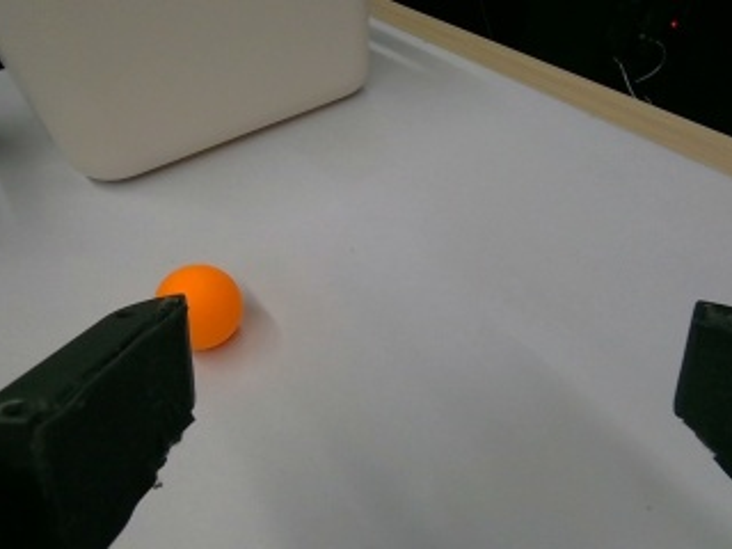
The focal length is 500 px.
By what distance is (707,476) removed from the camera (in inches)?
7.52

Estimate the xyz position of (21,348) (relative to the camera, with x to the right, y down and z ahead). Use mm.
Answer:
(-170, 37, 251)

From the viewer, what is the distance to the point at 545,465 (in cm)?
19.8

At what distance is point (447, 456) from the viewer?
203 millimetres

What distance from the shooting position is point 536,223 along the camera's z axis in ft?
0.99

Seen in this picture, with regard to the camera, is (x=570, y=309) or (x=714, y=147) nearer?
(x=570, y=309)

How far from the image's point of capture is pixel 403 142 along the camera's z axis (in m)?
0.37

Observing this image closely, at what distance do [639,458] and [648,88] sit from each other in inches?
64.83

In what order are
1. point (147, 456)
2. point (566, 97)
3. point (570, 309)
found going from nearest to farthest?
point (147, 456) → point (570, 309) → point (566, 97)

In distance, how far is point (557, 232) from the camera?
0.970 feet

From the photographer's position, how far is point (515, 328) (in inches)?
9.70

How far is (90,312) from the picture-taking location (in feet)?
0.87

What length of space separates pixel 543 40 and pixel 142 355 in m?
1.52

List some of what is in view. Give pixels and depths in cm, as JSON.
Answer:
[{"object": "ball", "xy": [204, 305], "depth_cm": 22.5}]

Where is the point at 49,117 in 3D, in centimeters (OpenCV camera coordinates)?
(-18.9, -9.4, 30.2)

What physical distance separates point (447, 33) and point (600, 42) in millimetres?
1070

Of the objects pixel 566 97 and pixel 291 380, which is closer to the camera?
pixel 291 380

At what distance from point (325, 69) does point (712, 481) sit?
0.35 m
